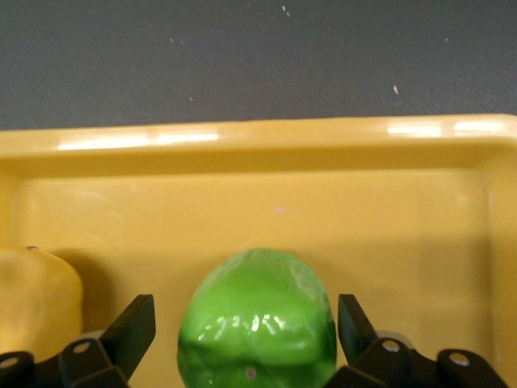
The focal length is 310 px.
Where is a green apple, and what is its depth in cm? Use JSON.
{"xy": [257, 316], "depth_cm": 12.2}
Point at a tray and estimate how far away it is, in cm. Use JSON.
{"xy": [243, 145], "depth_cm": 16.9}
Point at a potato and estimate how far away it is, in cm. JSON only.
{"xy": [36, 303], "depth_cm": 14.6}
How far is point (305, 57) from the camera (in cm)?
18.7
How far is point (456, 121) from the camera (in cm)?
15.9
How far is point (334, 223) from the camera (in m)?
0.184
